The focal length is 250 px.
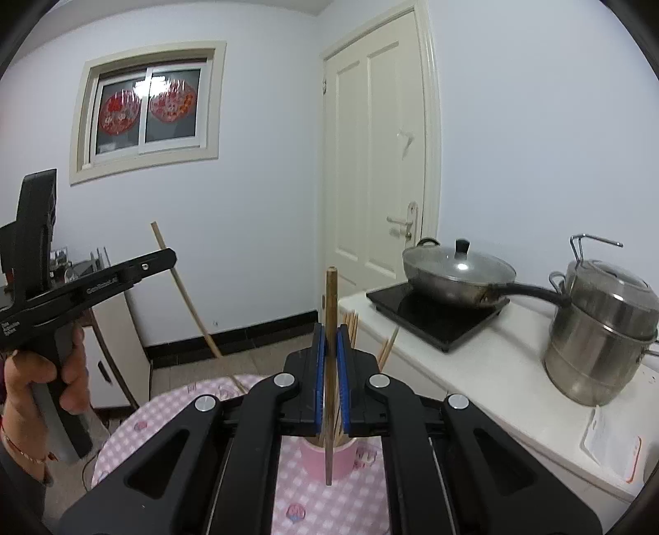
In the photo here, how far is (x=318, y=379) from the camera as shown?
8.3 cm

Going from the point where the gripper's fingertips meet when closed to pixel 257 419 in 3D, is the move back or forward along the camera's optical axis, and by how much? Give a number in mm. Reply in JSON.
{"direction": "back", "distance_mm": 69}

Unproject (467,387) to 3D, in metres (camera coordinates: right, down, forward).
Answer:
(0.252, 0.215, 0.374)

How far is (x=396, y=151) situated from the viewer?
3.408 ft

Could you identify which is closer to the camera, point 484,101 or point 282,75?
point 484,101

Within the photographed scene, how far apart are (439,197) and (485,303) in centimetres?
54.5

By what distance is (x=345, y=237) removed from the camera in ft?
4.994

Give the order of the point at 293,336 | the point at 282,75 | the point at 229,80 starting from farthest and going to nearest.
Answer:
the point at 293,336, the point at 282,75, the point at 229,80

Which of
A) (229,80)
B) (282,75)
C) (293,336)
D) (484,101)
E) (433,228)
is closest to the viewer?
(484,101)

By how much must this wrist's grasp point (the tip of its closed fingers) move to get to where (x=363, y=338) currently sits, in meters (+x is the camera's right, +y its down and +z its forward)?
(0.087, 0.139, 0.489)

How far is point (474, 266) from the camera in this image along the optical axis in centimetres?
57.5

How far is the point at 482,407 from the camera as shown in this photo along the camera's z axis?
0.324m

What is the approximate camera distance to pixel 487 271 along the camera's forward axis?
21.75 inches

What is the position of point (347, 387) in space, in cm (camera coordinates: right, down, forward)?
(0.6, 4.0, 7.9)

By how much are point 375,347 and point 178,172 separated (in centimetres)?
143.2

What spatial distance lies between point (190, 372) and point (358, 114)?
1.869 m

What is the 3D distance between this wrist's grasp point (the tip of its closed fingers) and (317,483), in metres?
0.316

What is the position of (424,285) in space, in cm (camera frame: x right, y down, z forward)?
(22.8, 4.1, 57.1)

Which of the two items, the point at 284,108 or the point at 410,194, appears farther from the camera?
the point at 284,108

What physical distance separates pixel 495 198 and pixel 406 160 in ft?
1.473

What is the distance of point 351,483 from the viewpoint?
0.274m

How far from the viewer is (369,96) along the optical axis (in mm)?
1097

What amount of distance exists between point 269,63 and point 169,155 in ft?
2.954

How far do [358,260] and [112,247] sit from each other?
5.048 feet

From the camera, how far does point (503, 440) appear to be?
0.150ft

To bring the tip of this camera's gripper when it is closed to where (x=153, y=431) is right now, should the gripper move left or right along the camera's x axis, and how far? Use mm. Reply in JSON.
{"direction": "left", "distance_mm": 322}

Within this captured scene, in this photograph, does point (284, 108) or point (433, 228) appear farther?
point (284, 108)
